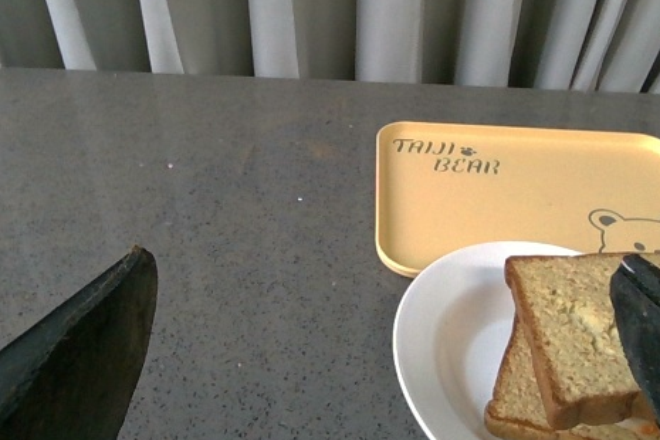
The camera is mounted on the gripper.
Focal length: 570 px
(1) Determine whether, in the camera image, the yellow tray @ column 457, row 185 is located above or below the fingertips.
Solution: above
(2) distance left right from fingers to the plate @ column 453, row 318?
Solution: right: 0.076 m
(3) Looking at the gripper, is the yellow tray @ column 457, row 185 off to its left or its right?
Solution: right
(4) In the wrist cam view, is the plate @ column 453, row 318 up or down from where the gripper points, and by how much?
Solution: down: 0.220 m
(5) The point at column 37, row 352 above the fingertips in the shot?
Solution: no
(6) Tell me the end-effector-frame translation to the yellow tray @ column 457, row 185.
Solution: right: 0.112 m, down: 0.225 m, forward: 0.365 m
